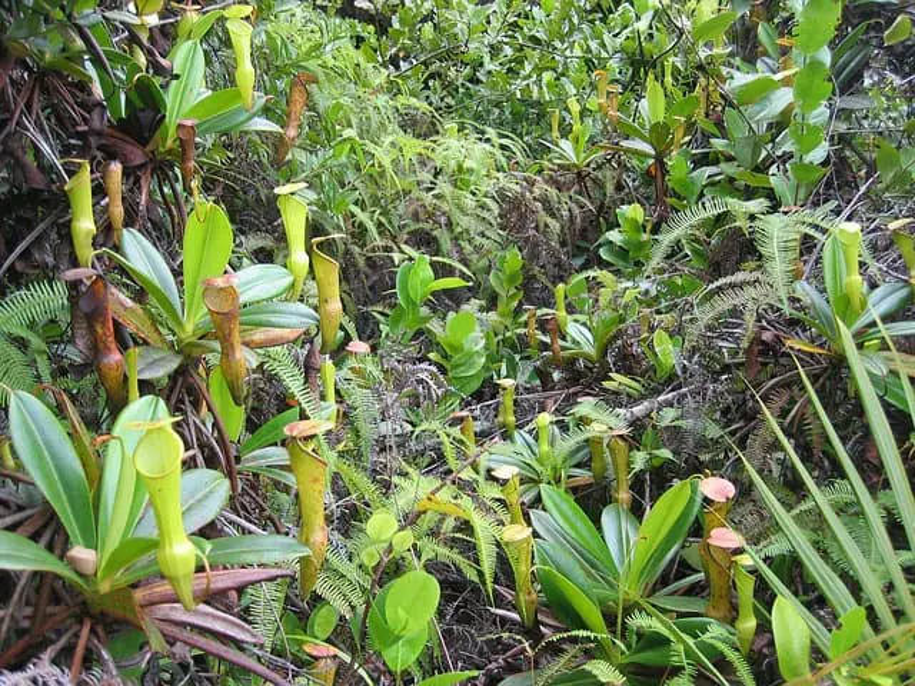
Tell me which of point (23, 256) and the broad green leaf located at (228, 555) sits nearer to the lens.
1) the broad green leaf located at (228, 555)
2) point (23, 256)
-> 1
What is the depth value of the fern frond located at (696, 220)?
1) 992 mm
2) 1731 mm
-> 2
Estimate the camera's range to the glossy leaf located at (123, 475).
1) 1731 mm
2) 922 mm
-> 2
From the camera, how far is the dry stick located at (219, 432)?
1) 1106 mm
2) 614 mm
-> 1
